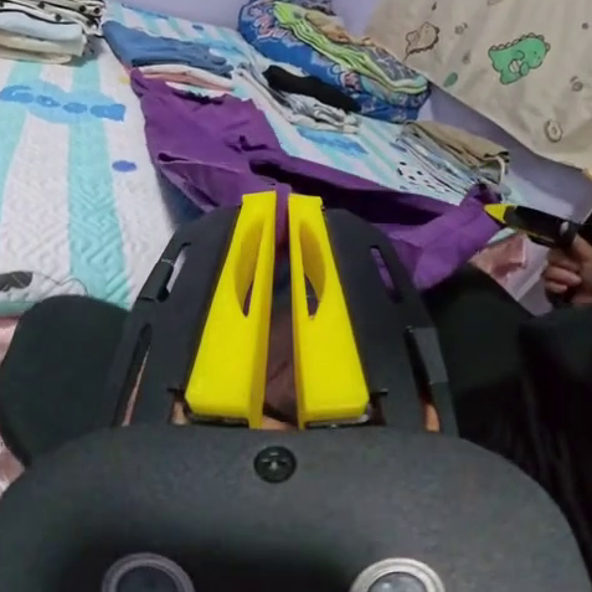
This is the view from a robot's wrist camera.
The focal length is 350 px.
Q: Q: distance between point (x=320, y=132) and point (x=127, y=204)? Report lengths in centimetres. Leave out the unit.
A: 86.9
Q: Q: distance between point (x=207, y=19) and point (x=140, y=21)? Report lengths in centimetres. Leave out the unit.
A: 62.8
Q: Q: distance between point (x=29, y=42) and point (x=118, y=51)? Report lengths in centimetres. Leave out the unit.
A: 30.9
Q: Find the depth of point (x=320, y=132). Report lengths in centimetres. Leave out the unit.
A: 114.4
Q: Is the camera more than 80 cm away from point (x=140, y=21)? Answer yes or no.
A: Yes
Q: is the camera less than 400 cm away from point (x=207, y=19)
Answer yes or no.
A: Yes
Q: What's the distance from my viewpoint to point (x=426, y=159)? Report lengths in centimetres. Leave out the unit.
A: 136.9
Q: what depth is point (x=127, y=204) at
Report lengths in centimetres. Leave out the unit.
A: 48.9
